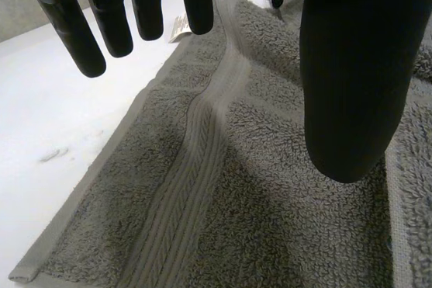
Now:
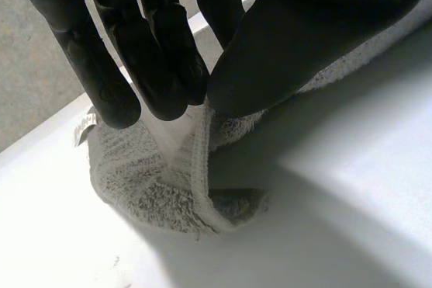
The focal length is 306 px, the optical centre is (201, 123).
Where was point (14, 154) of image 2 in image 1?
[22, 44]
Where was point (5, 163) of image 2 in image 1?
[13, 50]
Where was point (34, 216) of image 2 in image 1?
[41, 96]
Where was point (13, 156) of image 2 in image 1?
[21, 46]
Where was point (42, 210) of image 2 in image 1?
[48, 93]
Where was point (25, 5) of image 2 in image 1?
out of view
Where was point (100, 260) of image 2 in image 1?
[89, 130]
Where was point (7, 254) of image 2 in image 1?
[19, 116]
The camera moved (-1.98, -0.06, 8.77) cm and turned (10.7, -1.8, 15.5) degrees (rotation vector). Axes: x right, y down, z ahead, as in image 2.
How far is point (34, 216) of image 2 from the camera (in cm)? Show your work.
Match in image 1: (41, 96)
Lens distortion: small
Without the rotation = (41, 96) rotated by (-10.7, 1.8, -15.5) degrees = (57, 195)
Parallax in x = 57 - 34 = 23 px
Pixels from centre = 57 - 201 = -144 px
Depth = (focal length * move right - pixels from centre * move ahead) / parallax = (306 * (-1.98) - (-144) * 8.77) / 23 = (-605.88 - (-1262.88)) / 23 = 657 / 23 = 28.6 cm
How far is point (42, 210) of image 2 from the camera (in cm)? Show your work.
Match in image 1: (48, 93)
Lens distortion: small
Without the rotation = (48, 93) rotated by (-10.7, 1.8, -15.5) degrees = (63, 190)
Parallax in x = 63 - 42 = 21 px
Pixels from centre = 63 - 201 = -138 px
Depth = (focal length * move right - pixels from centre * move ahead) / parallax = (306 * (-1.98) - (-138) * 8.77) / 21 = (-605.88 - (-1210.26)) / 21 = 604.38 / 21 = 28.8 cm
